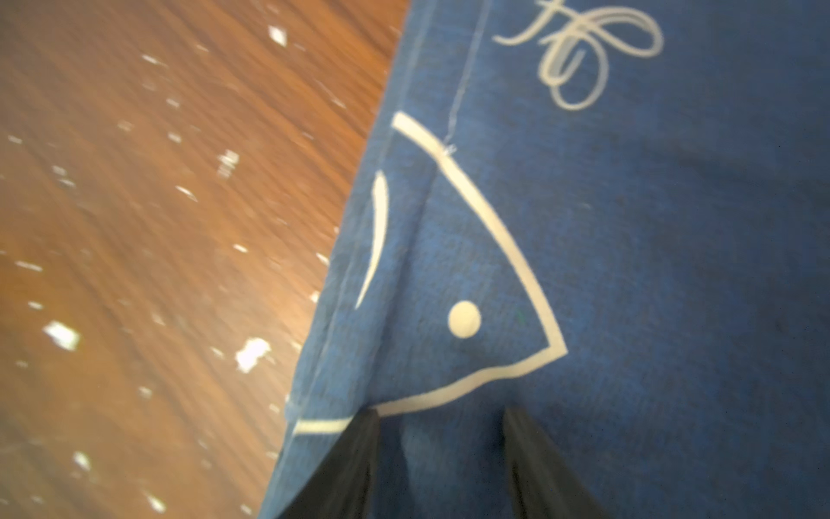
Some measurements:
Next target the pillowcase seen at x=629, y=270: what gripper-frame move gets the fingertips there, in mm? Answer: 61 right; 43 up; 20 forward
